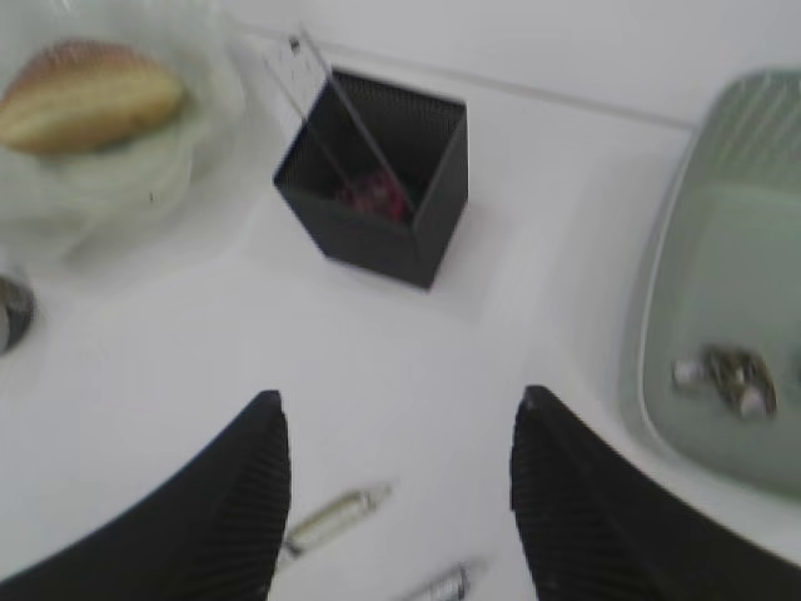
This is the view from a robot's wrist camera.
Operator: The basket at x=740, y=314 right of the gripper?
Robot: yes
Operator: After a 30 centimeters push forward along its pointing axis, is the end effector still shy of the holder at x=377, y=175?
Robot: no
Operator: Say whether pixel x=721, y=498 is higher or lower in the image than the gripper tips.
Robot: In the image, pixel x=721, y=498 appears lower than the gripper tips.
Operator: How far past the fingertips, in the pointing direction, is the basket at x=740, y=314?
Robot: The basket at x=740, y=314 is 19.5 centimeters ahead.
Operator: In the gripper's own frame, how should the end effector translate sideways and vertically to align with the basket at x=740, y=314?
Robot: You'd move 19.1 centimeters right and 8.5 centimeters down.
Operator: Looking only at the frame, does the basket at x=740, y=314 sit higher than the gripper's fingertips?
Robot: Yes.
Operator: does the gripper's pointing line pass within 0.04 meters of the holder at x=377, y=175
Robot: yes
